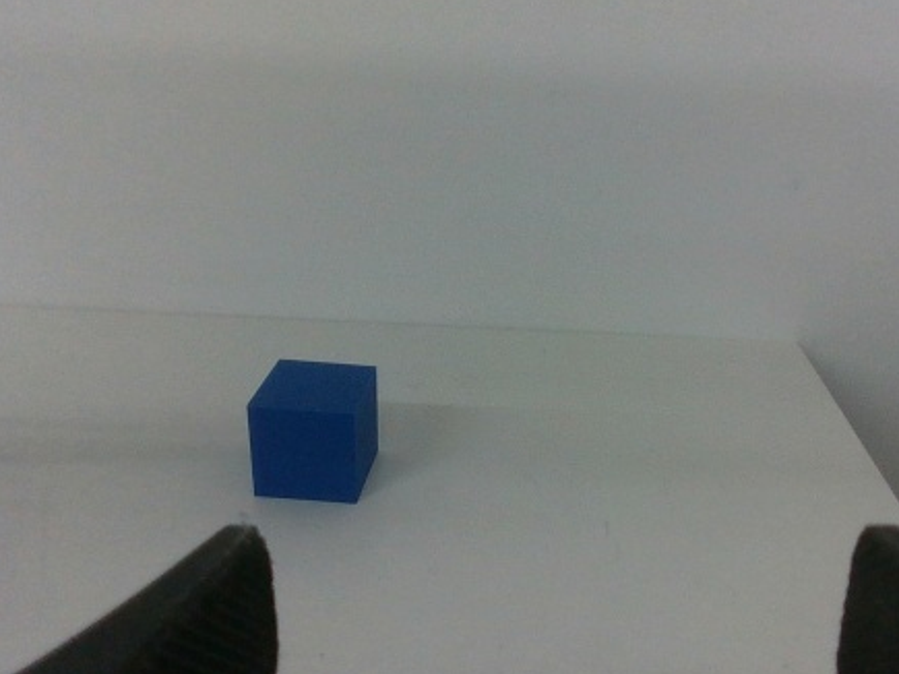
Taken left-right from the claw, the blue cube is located 3.8 in left.
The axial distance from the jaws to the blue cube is 11.5 in.
